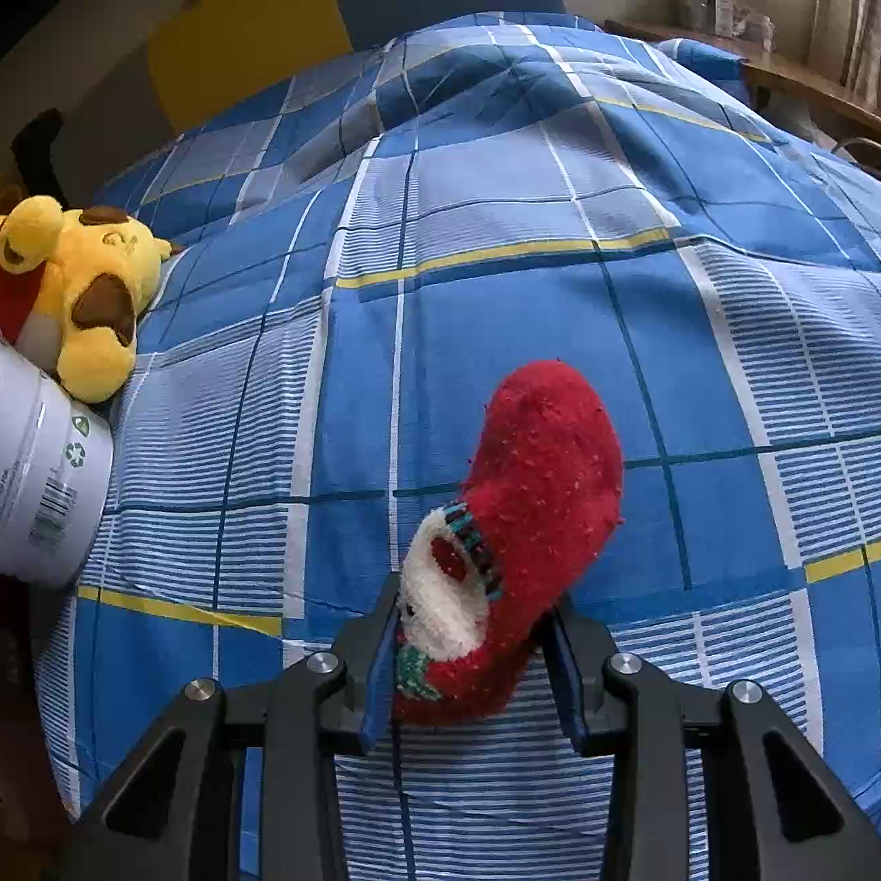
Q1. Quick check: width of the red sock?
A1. Roughly 3.8 cm

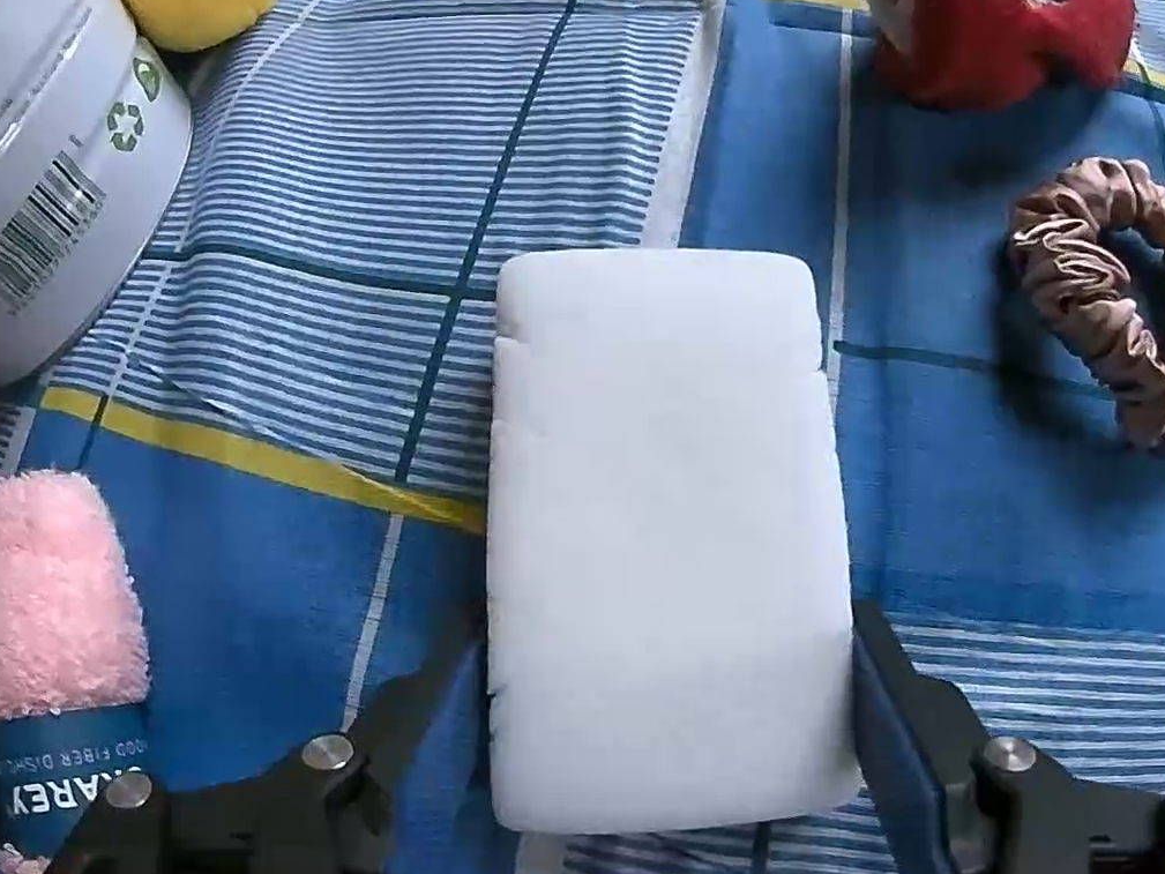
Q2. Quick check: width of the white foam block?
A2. Roughly 5.5 cm

